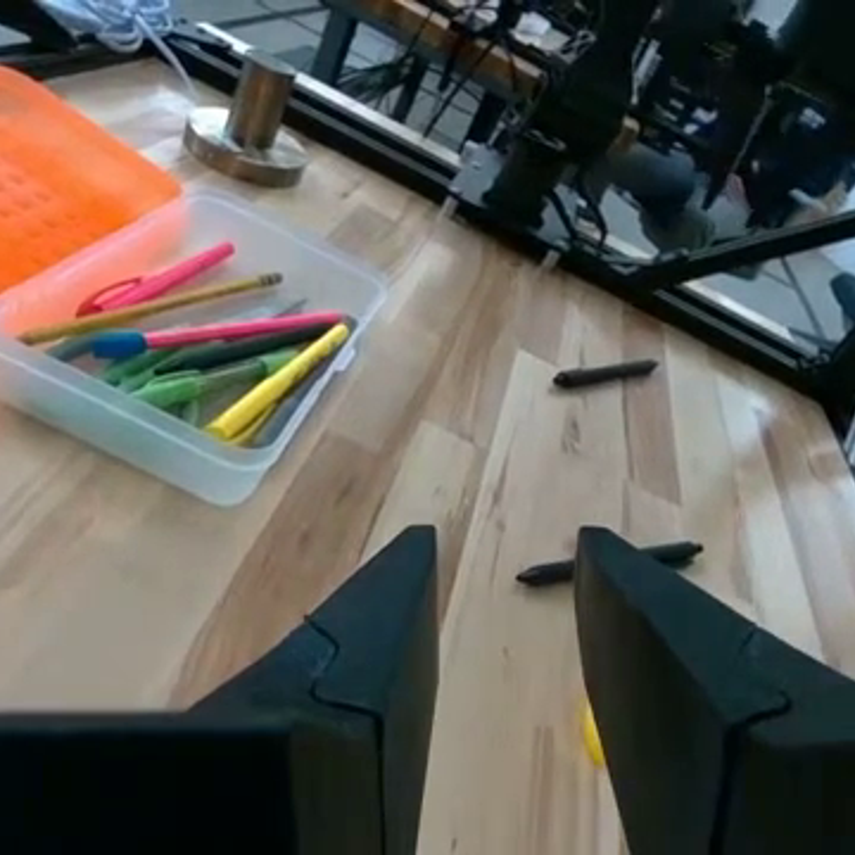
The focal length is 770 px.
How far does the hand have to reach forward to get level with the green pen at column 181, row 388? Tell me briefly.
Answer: Roughly 239 mm.
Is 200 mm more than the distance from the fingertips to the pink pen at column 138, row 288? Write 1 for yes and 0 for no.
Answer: 0
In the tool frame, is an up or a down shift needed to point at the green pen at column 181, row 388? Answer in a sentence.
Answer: Move the gripper down.
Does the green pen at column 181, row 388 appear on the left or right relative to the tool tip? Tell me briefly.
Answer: Left, I think.
